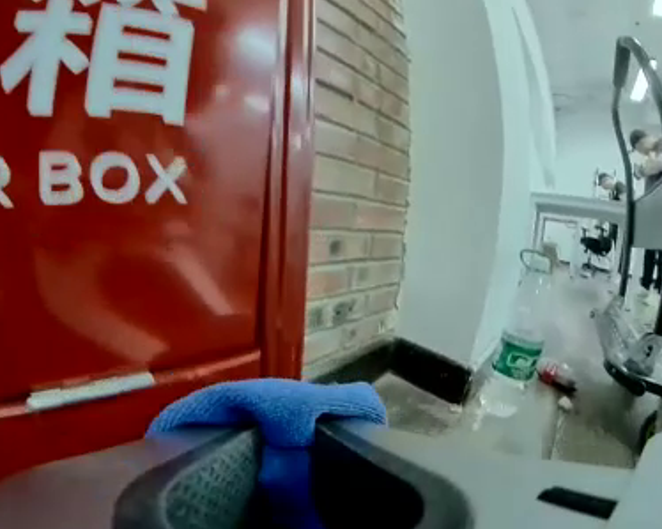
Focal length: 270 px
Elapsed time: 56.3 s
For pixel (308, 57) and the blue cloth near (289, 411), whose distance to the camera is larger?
pixel (308, 57)

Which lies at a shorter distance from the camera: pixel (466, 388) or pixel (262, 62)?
pixel (262, 62)

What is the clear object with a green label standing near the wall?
It is a large plastic bottle.

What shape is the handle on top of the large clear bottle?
The handle is a rounded loop.

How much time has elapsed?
56.3 seconds

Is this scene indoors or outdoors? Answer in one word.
Indoors

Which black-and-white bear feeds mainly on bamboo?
The giant panda feeds mainly on bamboo.

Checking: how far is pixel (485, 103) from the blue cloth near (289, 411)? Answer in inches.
25.2

